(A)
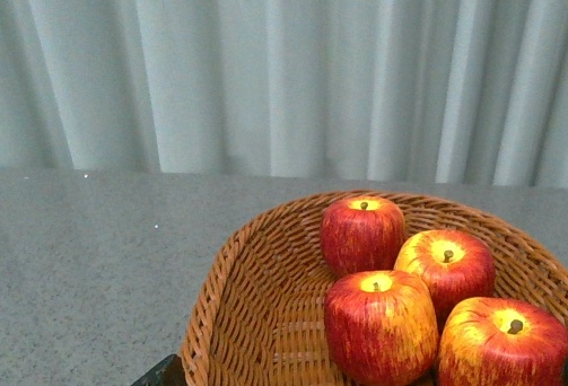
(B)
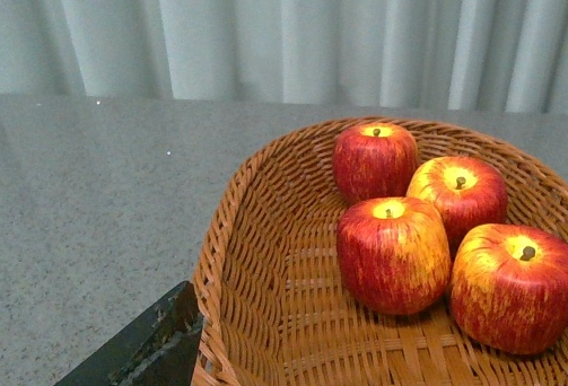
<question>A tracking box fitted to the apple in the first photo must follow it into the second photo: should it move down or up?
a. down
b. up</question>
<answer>b</answer>
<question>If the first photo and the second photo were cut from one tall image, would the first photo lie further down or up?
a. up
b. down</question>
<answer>a</answer>
